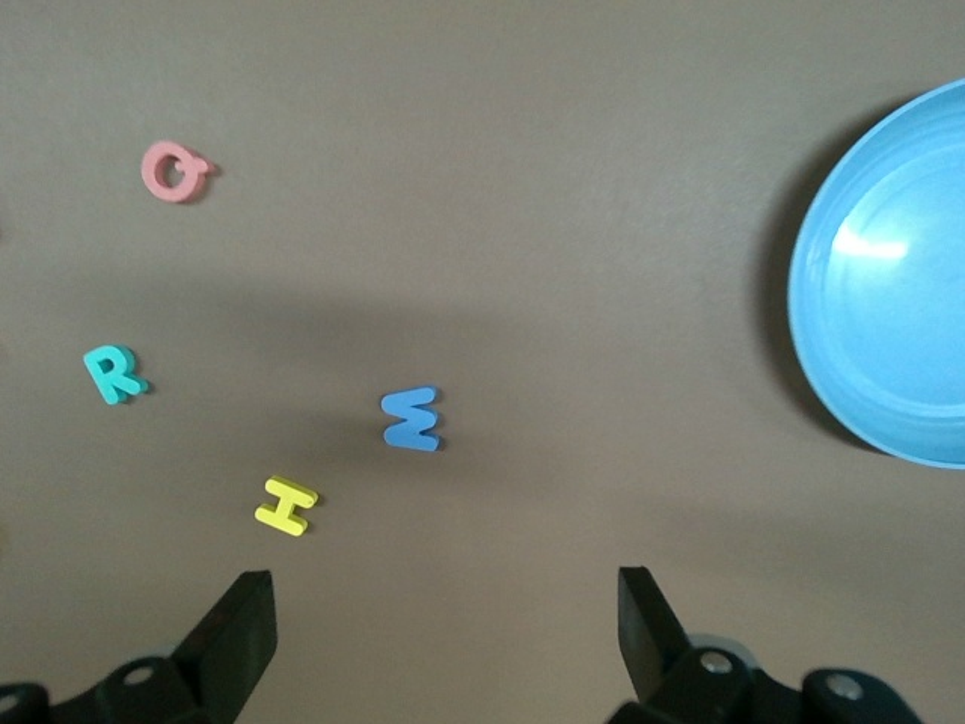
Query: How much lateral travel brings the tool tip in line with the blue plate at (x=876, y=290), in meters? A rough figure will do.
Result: 0.22 to the right
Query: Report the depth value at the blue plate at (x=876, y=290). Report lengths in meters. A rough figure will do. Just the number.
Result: 0.31
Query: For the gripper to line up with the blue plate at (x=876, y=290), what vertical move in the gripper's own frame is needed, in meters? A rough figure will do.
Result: 0.08 up
